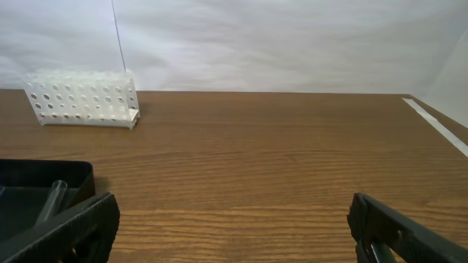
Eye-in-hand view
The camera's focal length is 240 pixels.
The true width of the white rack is 3.9 inches.
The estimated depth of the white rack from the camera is 16.7 inches.
